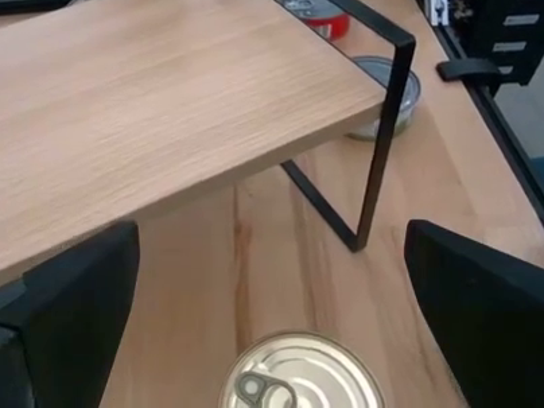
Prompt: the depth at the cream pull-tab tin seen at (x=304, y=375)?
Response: 9.2 in

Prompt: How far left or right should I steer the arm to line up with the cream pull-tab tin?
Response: Right by 1.2 in

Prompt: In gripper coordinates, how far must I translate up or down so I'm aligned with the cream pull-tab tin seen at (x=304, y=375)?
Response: Down by 5.0 in

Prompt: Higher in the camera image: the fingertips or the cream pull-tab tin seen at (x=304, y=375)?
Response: The fingertips

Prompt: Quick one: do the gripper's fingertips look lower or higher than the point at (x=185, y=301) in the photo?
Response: Higher

